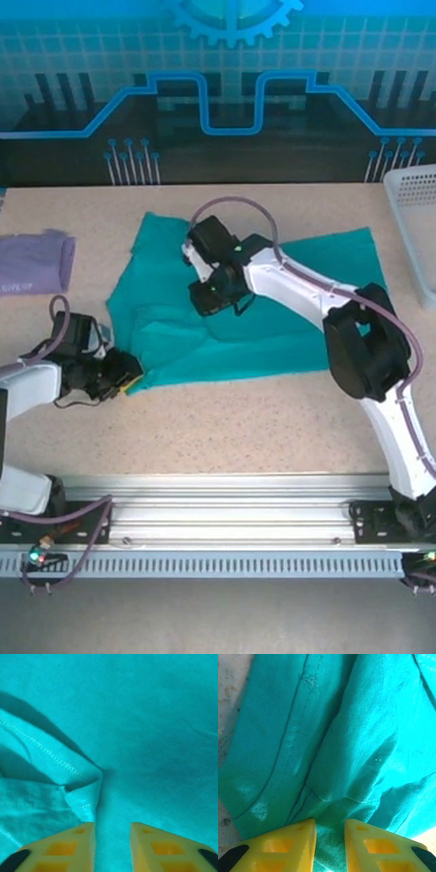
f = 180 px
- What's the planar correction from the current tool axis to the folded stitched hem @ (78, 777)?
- Left 2.6cm / up 0.2cm.
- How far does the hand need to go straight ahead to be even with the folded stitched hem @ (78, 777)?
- 5.1cm.
